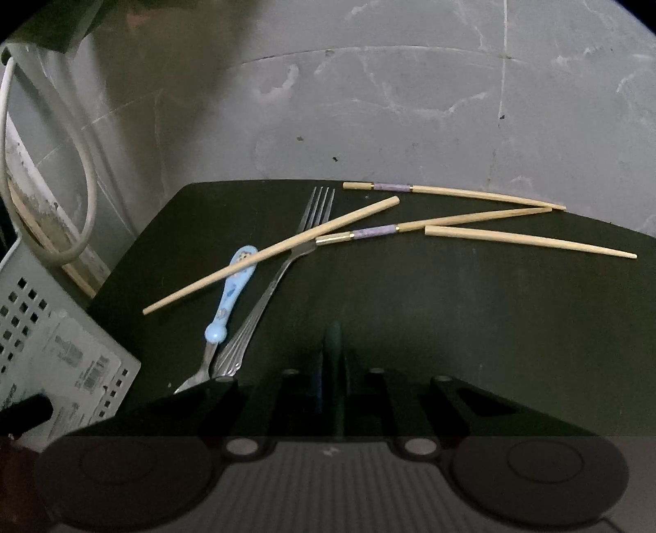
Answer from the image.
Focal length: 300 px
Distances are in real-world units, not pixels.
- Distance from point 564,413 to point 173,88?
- 45.3 centimeters.
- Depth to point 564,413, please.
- 13.4 centimeters.
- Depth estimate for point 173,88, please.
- 25.5 centimeters.
